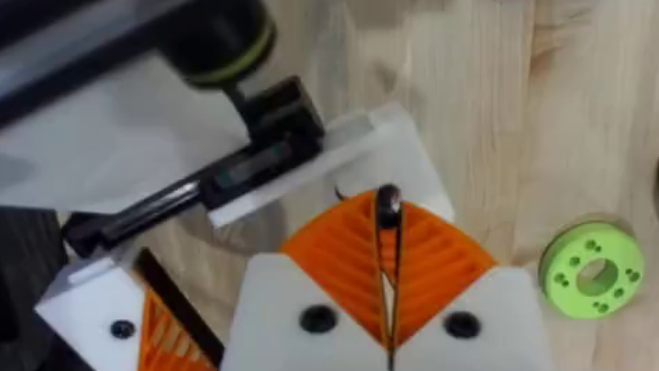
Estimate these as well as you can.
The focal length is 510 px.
1. Ranking the spot @ x=396, y=133 and pixel x=584, y=328 by distance from the camera, which comes out farther? Answer in JSON.
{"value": "pixel x=584, y=328"}
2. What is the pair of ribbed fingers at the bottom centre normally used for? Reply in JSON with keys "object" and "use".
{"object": "ribbed gripper fingers", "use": "grasping and holding objects"}
3. How much further away from here is the round green disc @ x=592, y=269 than pixel x=631, y=45 in meters? Answer in JSON.
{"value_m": 0.07}
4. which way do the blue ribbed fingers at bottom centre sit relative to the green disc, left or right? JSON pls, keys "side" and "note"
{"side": "left", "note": "the ribbed fingers are orange, not blue"}
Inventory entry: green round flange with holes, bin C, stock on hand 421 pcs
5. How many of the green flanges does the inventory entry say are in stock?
The entry lists 421 pcs in stock.
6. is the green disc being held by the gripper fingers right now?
No, it's off to the right, not between the fingers.
7. Distance of pixel x=168, y=164 from the lens in meters? Answer in JSON.
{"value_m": 0.17}
